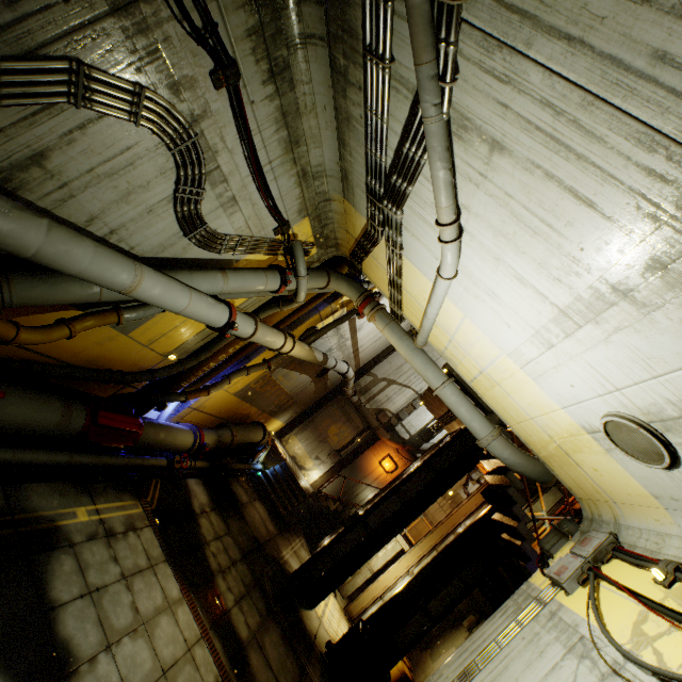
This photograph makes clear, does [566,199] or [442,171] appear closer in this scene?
[566,199]

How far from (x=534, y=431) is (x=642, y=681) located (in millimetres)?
3533

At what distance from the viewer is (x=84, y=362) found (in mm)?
6668

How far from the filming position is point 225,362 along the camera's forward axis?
1032 centimetres

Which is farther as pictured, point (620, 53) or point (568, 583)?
point (568, 583)

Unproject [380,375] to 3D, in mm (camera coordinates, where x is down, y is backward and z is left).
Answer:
(2061, -20297, -2379)

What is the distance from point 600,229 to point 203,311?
546cm

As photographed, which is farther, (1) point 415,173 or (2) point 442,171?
(1) point 415,173

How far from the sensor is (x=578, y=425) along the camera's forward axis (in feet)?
17.1

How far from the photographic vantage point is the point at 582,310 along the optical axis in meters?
3.79

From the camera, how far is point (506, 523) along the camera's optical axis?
32.7 ft

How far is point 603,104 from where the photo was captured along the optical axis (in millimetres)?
2484

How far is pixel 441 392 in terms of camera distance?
316 inches

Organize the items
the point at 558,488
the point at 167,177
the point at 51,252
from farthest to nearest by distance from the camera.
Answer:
the point at 558,488, the point at 167,177, the point at 51,252

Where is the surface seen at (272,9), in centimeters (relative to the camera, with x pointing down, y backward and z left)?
(-414, -425, 86)

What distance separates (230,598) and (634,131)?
33.5ft

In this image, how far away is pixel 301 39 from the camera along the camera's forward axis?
15.3 ft

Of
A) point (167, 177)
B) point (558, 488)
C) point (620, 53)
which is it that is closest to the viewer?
point (620, 53)

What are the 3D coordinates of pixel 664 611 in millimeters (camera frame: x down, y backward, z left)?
(3009, -3799, -3603)

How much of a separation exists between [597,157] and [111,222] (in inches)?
230

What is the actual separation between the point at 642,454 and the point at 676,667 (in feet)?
6.86

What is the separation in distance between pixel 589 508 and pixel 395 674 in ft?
32.8

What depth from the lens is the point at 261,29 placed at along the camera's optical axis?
14.2 feet
